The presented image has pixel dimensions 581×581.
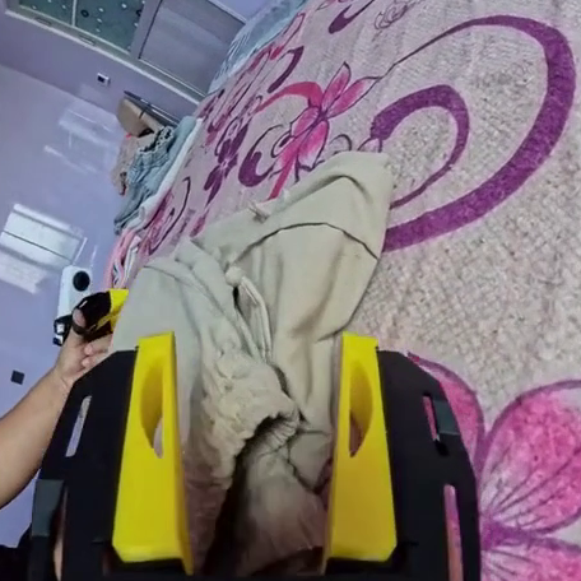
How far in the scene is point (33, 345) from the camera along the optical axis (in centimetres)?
237.5

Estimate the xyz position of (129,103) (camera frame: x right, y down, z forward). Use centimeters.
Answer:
(-113.9, -140.1, 229.5)

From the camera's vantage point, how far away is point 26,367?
7.670 ft

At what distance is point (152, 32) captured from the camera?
5.461 ft

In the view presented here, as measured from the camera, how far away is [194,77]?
1998 mm

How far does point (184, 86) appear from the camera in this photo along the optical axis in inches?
83.44

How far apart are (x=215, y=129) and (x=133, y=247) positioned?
0.406 meters

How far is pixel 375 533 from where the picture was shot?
0.191 ft

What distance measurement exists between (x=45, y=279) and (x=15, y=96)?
5.207 feet

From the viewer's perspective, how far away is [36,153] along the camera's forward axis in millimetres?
2333

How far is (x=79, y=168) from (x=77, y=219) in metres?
0.426

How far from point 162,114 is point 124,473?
2820 mm

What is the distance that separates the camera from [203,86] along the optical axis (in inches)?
81.76

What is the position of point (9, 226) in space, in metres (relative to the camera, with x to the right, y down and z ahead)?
(-2.170, -0.575, 2.261)

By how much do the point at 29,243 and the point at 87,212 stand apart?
20.81 inches

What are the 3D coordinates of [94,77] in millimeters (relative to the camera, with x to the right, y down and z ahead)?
(-1365, -1600, 2136)

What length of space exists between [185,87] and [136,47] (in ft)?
1.369

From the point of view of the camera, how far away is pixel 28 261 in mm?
2350
